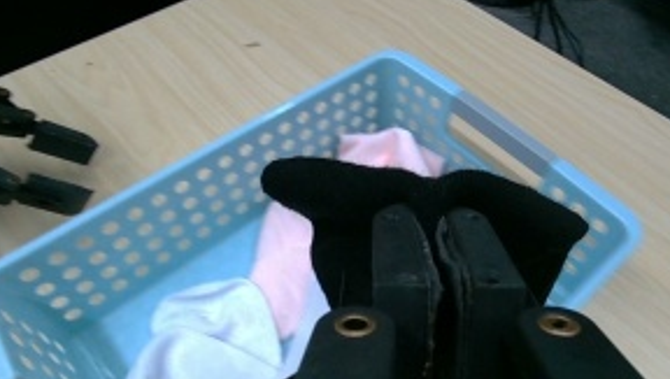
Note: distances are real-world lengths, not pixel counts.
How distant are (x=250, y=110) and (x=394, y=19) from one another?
18.6 centimetres

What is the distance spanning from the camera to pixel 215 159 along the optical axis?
0.31 m

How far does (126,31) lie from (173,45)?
5.5 centimetres

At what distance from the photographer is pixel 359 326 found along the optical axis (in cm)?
7.2

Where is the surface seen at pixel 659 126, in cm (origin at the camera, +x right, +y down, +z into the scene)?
(28.3, -5.5, 41.8)

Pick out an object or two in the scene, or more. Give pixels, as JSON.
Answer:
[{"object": "black sock", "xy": [354, 198]}]

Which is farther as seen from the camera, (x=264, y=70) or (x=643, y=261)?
(x=264, y=70)

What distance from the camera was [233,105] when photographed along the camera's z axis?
1.488ft

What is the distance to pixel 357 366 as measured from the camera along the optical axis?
62 millimetres

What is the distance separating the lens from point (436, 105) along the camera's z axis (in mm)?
346

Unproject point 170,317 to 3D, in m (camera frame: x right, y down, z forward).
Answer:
(-0.101, 0.080, 0.319)

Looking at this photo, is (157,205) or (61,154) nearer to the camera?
(157,205)

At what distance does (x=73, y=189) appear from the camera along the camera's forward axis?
347 mm

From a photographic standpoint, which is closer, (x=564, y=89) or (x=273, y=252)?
(x=273, y=252)

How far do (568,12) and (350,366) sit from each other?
5.846 feet

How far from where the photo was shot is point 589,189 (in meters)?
0.28

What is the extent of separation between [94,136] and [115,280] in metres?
0.17

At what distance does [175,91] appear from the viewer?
468mm
